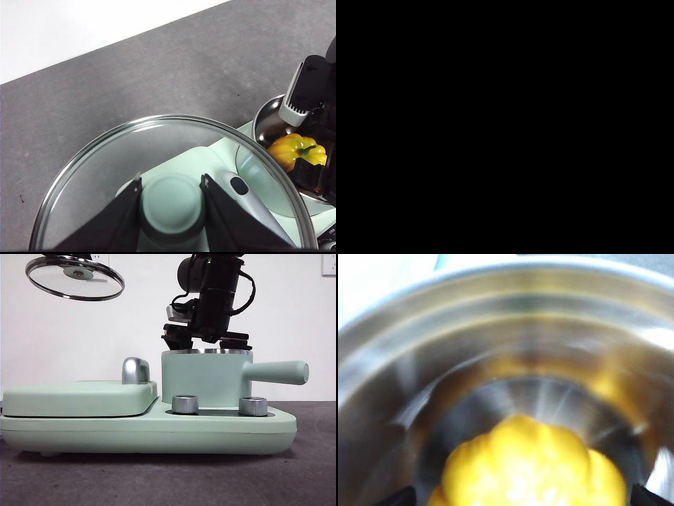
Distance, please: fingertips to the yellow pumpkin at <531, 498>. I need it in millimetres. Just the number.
25
